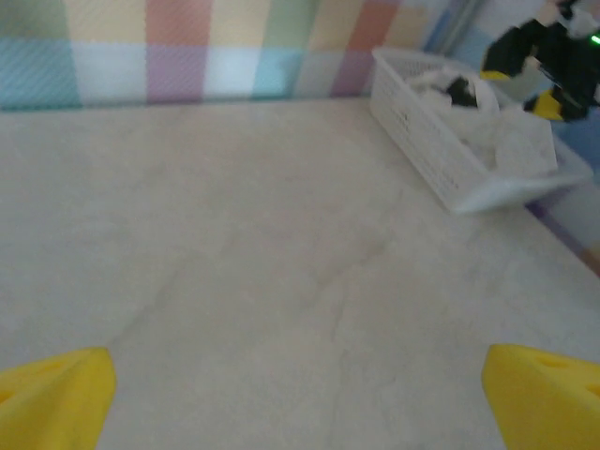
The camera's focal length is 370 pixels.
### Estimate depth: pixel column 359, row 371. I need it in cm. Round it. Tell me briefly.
It's roughly 36 centimeters from the lens.

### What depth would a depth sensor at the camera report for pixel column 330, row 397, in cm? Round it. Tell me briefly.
33 centimeters from the camera.

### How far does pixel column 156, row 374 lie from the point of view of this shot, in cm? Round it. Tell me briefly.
Approximately 30 centimeters.

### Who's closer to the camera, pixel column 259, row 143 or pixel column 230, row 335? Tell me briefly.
Pixel column 230, row 335 sits closer.

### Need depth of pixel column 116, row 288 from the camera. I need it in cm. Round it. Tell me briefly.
Its depth is about 34 centimeters.

